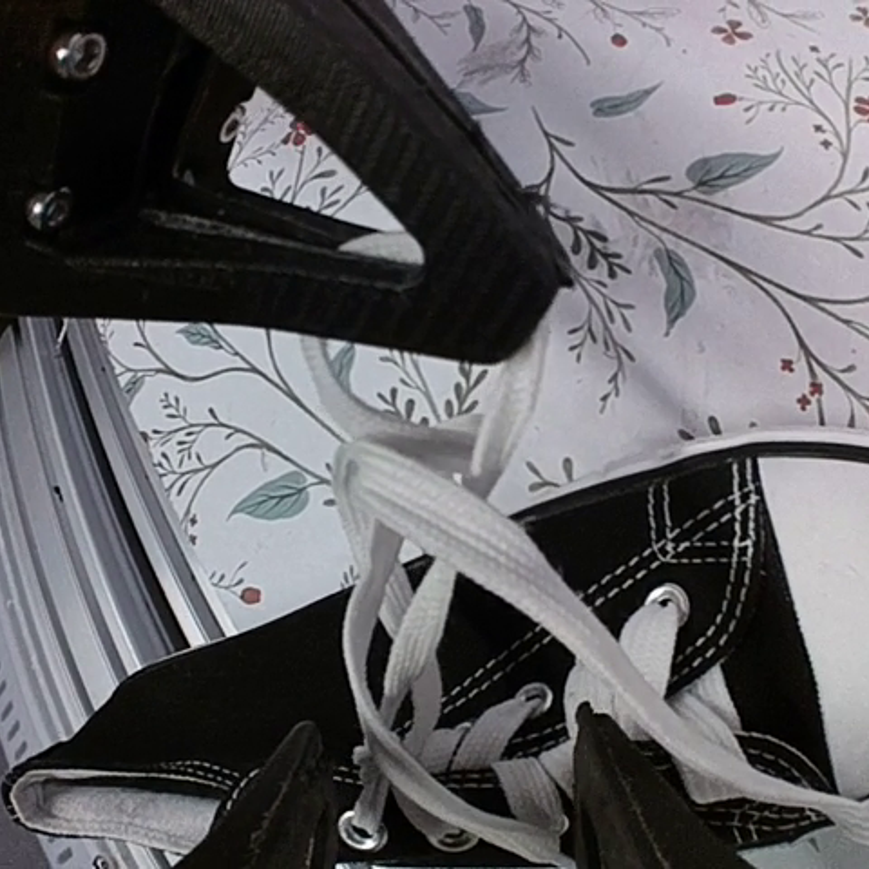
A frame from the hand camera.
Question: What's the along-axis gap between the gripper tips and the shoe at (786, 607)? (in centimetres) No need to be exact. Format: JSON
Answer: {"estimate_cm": 1}

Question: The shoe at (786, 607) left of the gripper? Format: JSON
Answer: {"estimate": false}

